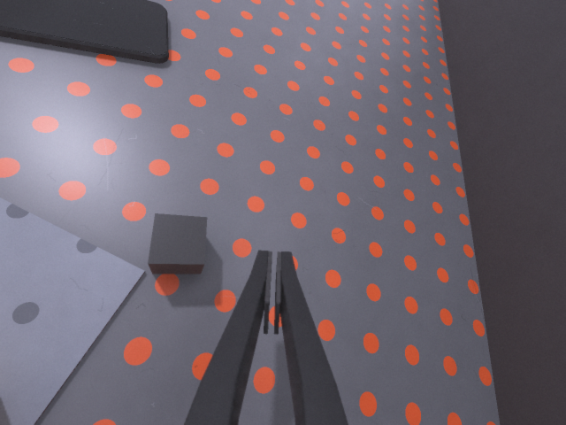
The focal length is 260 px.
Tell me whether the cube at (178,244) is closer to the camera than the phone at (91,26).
yes
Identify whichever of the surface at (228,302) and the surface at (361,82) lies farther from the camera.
The surface at (361,82) is deeper.
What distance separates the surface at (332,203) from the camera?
Close to 0.240 m.
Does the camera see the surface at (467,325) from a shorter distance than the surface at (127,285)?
no
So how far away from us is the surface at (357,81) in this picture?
The surface at (357,81) sits about 0.333 m away.
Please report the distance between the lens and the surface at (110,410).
That's 0.135 m.
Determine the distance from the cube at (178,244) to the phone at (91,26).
I'd say 0.209 m.
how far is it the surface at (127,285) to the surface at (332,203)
0.170 m
